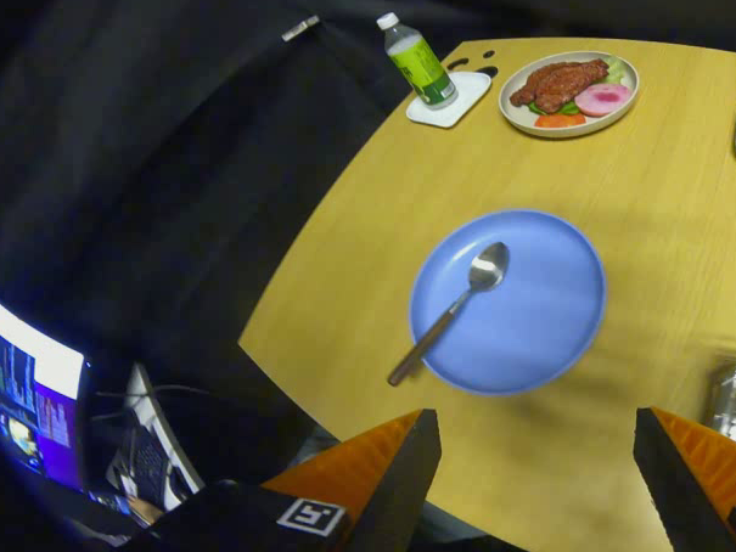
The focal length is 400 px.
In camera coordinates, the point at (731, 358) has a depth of 21.4 cm.
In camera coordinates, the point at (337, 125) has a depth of 100.3 cm.
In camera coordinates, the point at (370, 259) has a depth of 52.0 cm.
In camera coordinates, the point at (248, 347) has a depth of 62.9 cm.
